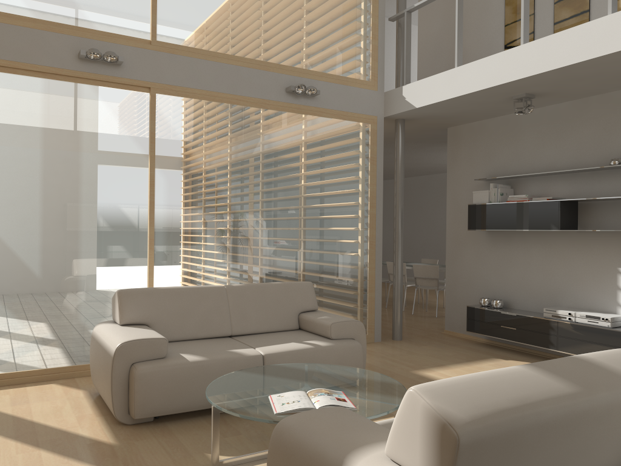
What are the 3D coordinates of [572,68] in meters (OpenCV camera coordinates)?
(2.18, -1.37, 4.48)

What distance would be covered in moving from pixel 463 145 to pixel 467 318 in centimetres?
218

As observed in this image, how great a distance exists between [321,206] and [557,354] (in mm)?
2961

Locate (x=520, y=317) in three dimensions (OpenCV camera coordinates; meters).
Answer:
(2.24, 0.89, 5.72)

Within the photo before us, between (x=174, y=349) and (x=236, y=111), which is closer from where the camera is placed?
(x=174, y=349)

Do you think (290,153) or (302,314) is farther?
(290,153)

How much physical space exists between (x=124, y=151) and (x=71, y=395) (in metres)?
2.17

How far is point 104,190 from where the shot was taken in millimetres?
4877

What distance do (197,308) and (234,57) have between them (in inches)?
104

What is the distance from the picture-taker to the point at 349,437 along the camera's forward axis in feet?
6.31

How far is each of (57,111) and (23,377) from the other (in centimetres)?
229

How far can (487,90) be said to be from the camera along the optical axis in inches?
205

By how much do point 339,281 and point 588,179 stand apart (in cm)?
280

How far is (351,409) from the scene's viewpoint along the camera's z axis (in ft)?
9.30

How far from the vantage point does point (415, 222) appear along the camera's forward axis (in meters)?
13.2

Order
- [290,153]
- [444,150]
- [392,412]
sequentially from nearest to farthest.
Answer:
[392,412] → [290,153] → [444,150]

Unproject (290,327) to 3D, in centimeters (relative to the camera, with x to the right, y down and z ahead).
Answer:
(-18, 83, 476)

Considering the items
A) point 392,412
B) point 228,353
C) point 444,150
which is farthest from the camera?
point 444,150

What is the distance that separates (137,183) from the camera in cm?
503

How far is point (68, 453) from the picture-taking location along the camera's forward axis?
3.14 meters

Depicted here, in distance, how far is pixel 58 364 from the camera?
469 cm

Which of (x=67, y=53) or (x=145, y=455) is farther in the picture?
(x=67, y=53)

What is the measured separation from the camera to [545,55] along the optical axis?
181 inches
